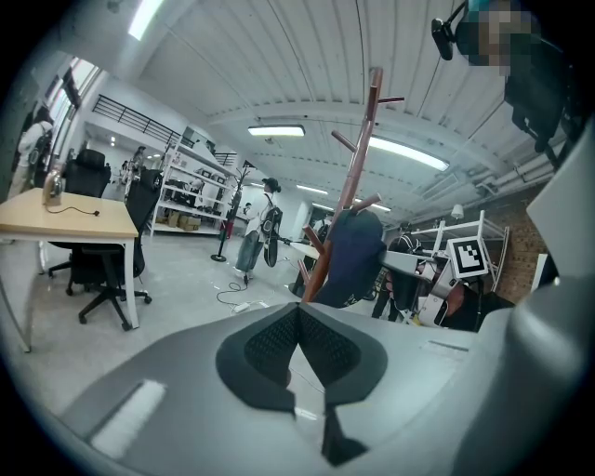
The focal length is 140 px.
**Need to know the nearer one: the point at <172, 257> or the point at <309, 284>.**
The point at <309, 284>.

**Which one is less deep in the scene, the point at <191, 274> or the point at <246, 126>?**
The point at <191, 274>.

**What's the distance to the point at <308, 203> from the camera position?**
5.33 m.

